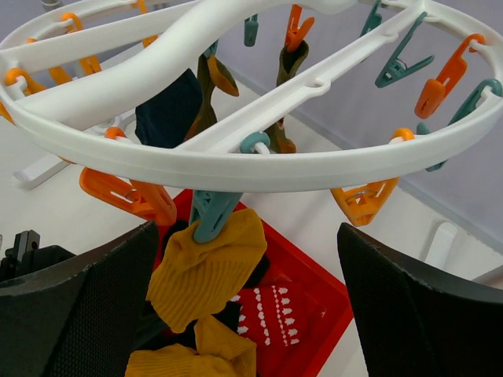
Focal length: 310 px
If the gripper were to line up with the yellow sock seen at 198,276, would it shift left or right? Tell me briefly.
Going by the photo, left.
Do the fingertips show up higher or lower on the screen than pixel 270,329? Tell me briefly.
In the picture, the fingertips appear higher than pixel 270,329.
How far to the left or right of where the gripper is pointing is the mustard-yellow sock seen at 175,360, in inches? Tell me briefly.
Maybe 3.3 inches left.
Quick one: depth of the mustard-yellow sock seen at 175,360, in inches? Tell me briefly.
It's 13.5 inches away.
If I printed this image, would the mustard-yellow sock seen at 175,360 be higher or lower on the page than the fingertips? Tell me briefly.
The mustard-yellow sock seen at 175,360 is lower in the image.
